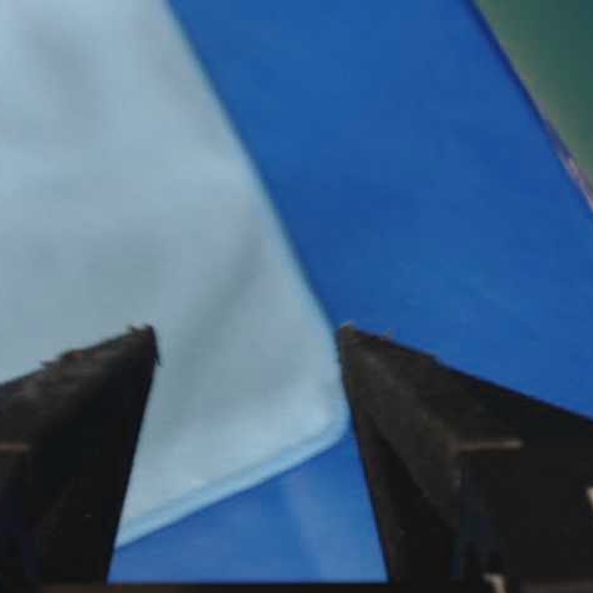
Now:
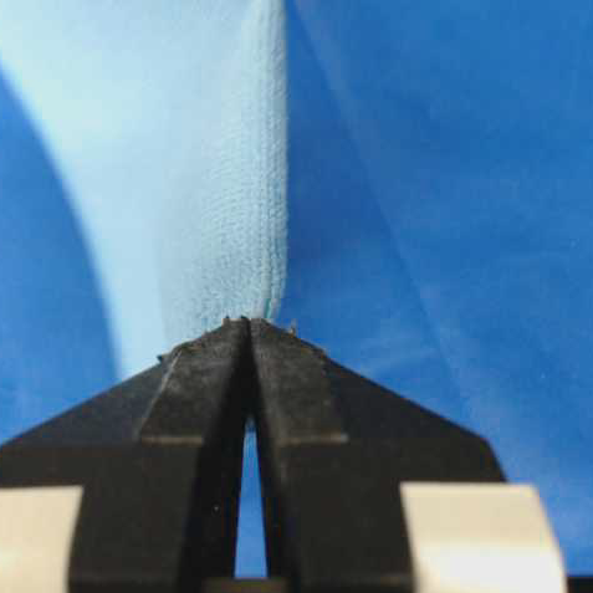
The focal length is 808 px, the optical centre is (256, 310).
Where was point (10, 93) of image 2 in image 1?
out of view
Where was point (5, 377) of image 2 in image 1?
out of view
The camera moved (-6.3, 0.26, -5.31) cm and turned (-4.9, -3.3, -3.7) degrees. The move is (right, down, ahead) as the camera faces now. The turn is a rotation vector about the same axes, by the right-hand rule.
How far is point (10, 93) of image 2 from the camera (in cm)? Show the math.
Match in image 1: out of view, so can't triangulate
Estimated depth ~ 39.7 cm
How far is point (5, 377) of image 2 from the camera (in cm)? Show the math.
Match in image 1: out of view, so can't triangulate
Estimated depth ~ 35.6 cm
